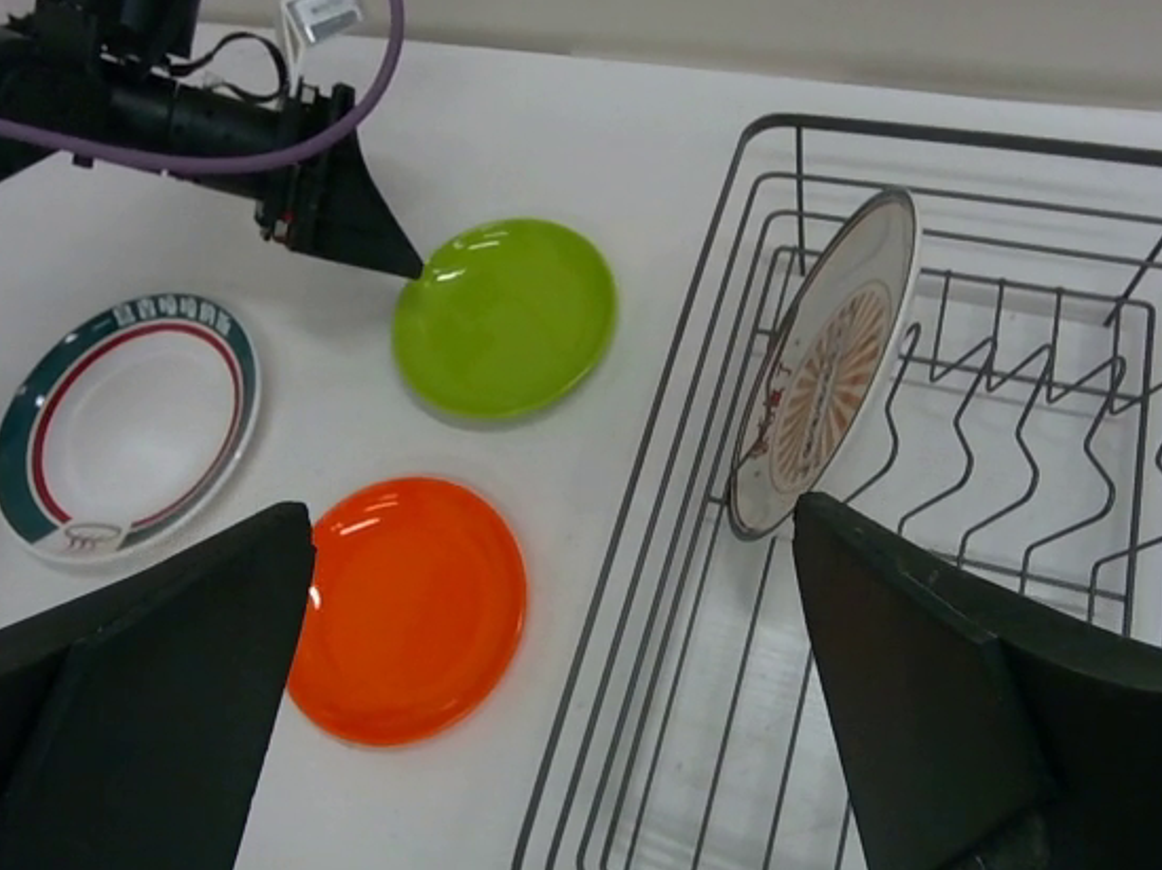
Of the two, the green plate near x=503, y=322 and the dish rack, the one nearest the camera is the dish rack.
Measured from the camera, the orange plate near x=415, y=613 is 47.5 centimetres away.
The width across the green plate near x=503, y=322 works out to 14.9 centimetres.
